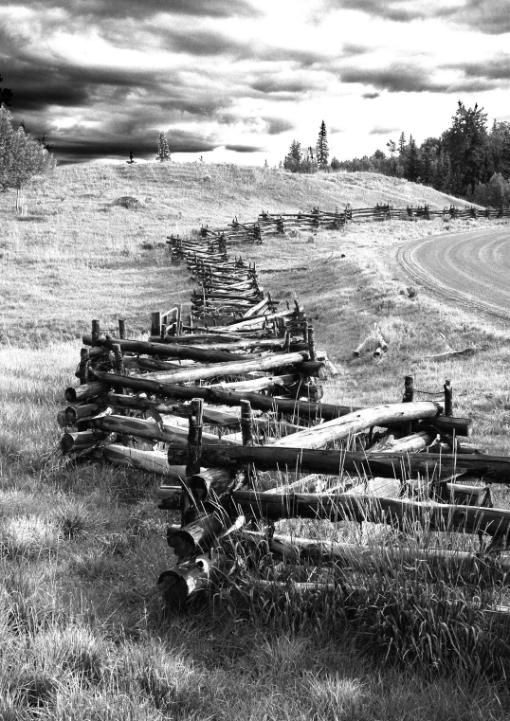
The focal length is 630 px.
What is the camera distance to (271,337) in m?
11.0

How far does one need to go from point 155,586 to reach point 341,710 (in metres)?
1.69

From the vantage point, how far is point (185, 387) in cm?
678

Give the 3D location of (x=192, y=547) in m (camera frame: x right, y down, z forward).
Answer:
(-0.40, 1.21, 4.07)

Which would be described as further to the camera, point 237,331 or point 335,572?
point 237,331

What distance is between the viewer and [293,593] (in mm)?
3822

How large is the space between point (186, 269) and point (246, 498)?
90.3 feet

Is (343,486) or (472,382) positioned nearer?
(343,486)

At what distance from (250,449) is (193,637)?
4.12 ft

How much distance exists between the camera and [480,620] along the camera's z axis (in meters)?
3.37

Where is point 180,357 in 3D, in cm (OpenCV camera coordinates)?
(-105, -4, 888)

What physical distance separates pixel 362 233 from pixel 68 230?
1907 centimetres

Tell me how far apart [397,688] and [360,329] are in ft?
46.3

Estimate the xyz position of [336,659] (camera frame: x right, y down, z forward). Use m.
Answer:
(0.45, 1.64, 3.45)

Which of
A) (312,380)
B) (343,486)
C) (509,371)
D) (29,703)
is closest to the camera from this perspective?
(29,703)

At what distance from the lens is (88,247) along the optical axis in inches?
1480

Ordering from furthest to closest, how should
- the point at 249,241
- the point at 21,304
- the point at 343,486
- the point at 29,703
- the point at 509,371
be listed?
the point at 249,241, the point at 21,304, the point at 509,371, the point at 343,486, the point at 29,703

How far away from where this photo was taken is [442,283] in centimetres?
2112

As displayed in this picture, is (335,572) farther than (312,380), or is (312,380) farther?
(312,380)

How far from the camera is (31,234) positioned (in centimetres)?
4009

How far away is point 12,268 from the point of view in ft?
106

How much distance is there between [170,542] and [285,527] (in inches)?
36.3

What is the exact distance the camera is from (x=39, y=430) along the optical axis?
8172 millimetres
